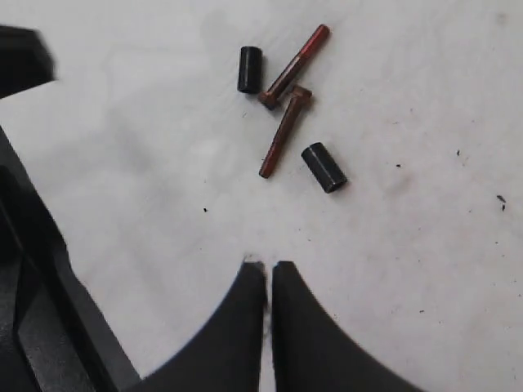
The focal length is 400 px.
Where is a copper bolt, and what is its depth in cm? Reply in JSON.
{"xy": [270, 97], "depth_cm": 31.8}
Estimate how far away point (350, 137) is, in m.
0.305
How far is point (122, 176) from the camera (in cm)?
40.0
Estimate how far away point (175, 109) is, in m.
0.382
